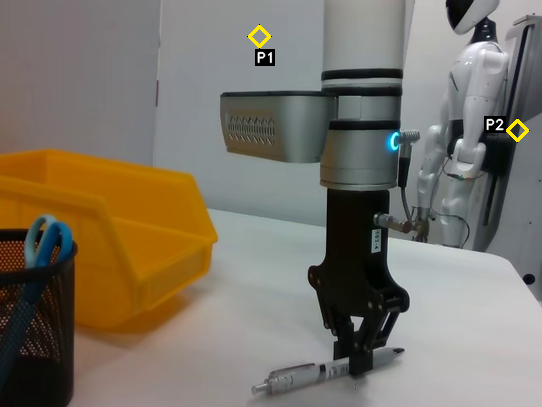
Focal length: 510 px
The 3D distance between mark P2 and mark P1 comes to 1.35 m.
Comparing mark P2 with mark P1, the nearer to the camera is mark P1.
